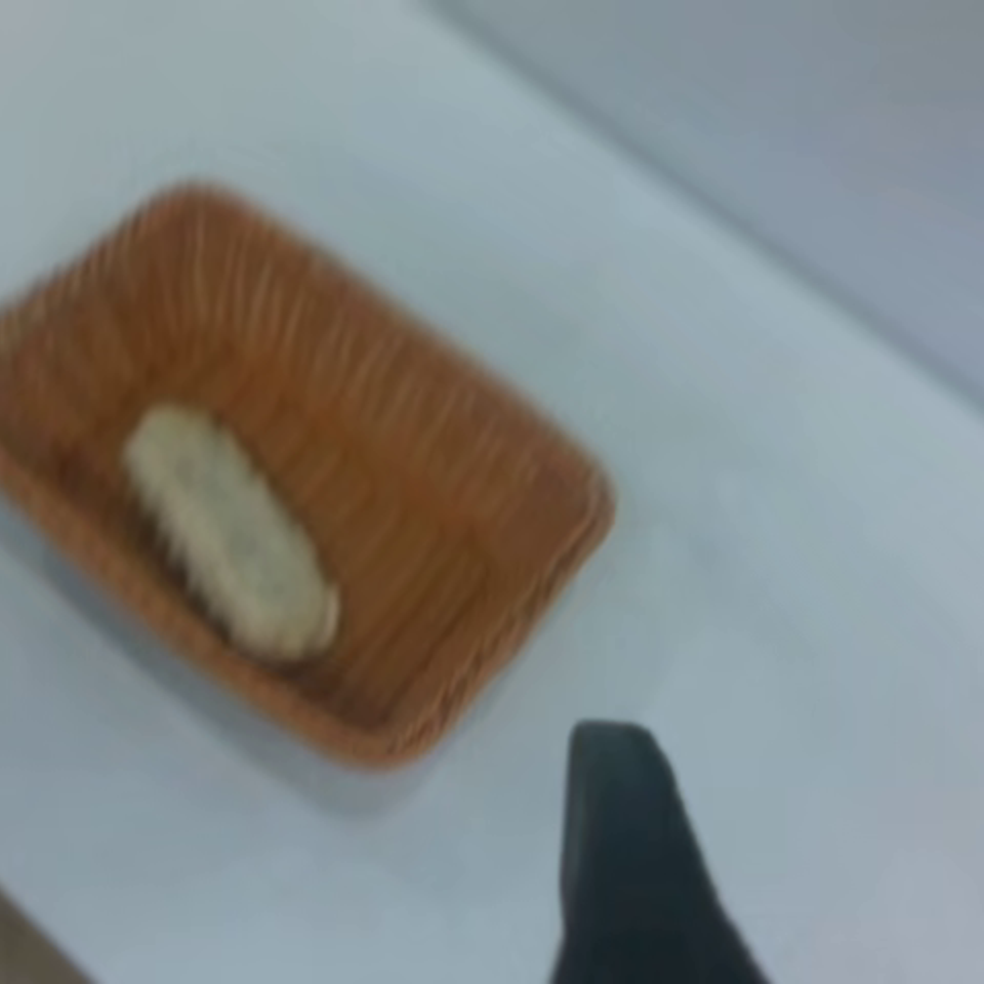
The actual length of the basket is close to 30.6 cm.
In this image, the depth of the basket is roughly 68.0 cm.
